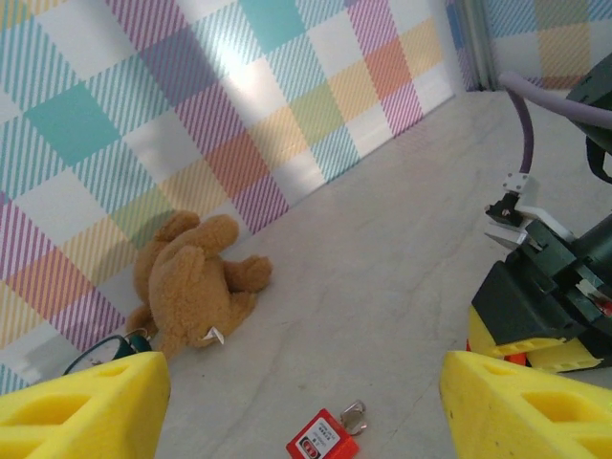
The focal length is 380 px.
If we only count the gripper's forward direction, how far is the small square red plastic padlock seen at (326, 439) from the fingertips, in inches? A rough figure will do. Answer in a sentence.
The axial distance from the jaws to the small square red plastic padlock seen at (326, 439) is 5 inches.
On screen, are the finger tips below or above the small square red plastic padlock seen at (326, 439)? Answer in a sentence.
The finger tips appear above the small square red plastic padlock seen at (326, 439) in the frame.
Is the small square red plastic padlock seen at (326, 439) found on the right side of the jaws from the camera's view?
Yep.
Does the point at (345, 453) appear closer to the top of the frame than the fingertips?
Nope.
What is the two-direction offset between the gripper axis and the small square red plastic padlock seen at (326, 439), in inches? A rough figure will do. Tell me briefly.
Shift 1 inch to the right and 8 inches down.
